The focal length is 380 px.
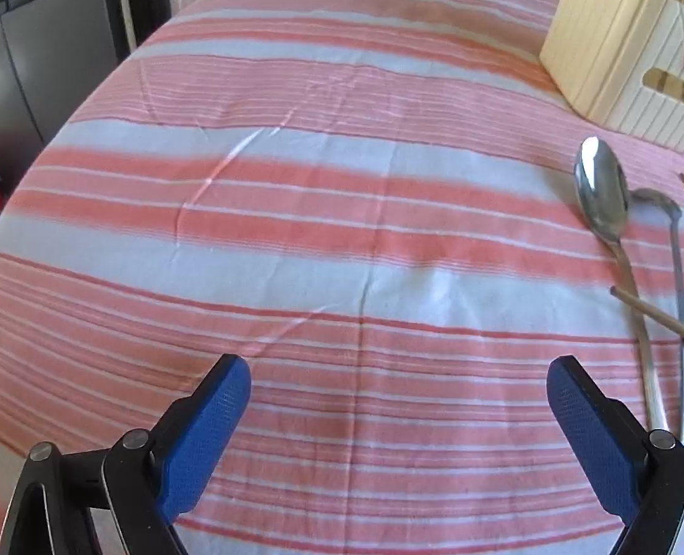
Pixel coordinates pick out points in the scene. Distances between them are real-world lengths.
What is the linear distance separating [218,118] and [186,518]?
198 millimetres

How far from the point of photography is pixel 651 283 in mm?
152

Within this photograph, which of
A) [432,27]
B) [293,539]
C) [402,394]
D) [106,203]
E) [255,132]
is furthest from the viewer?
[432,27]

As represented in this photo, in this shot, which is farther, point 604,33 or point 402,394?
point 604,33

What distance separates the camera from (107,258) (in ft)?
0.484

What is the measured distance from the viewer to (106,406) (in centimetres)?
11.5

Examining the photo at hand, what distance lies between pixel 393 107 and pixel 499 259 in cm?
11.6

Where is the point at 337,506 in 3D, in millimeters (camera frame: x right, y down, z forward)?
(-4, 71, 103)

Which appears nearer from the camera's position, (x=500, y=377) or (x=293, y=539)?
(x=293, y=539)

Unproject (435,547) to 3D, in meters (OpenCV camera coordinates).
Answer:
(0.026, 0.086, 0.096)

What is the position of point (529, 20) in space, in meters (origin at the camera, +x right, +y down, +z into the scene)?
(0.220, -0.316, 0.349)

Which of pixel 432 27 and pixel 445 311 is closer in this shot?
pixel 445 311

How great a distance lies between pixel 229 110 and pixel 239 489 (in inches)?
7.65

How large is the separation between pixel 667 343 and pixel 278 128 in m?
0.232

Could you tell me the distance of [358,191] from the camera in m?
0.174

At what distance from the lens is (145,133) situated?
7.61 inches

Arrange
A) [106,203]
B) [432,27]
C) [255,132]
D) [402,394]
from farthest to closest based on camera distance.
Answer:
1. [432,27]
2. [255,132]
3. [106,203]
4. [402,394]

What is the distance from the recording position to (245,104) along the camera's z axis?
208 mm

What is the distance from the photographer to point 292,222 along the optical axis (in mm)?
162

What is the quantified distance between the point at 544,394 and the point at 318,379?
0.083 m

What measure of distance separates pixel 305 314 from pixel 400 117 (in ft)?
0.443

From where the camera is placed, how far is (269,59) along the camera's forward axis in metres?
0.240

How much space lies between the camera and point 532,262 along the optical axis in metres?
0.156
